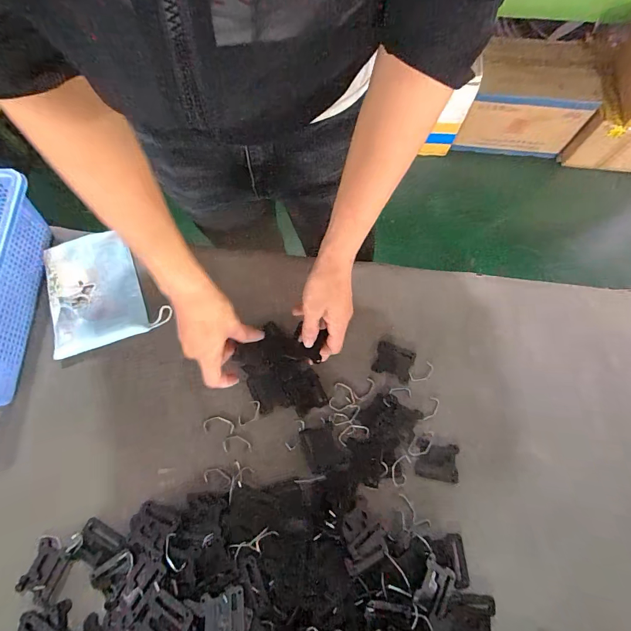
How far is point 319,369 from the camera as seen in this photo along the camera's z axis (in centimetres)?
45.8

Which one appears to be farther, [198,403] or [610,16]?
[610,16]

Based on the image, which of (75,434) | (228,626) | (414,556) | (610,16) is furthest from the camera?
(610,16)

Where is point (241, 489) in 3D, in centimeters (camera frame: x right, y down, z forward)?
(-8.6, 20.2, 40.9)

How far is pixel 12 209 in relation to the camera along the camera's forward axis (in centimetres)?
42.1

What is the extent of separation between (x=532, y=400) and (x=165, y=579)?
485mm

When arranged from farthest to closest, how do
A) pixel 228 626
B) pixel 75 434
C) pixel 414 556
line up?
1. pixel 75 434
2. pixel 414 556
3. pixel 228 626

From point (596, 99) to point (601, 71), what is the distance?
0.414 feet

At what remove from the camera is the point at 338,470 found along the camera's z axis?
41.7cm

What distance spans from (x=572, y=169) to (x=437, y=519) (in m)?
1.521

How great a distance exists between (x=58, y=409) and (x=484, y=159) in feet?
4.799

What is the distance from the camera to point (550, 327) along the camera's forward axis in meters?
0.504

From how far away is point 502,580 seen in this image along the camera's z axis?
15.44 inches

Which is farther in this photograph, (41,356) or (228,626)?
(41,356)

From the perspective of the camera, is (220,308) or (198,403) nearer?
(220,308)

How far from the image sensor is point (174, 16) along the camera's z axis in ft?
0.502

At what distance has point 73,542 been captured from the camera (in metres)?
0.391

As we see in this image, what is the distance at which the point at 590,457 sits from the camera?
17.48 inches

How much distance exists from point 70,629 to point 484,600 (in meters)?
0.442

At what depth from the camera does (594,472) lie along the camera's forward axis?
1.424 ft

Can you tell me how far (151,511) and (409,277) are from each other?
43.8 centimetres

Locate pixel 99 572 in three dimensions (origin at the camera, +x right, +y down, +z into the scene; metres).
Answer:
(-0.236, 0.280, 0.384)

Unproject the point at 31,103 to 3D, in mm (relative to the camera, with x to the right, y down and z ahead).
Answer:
(-208, -155, 257)
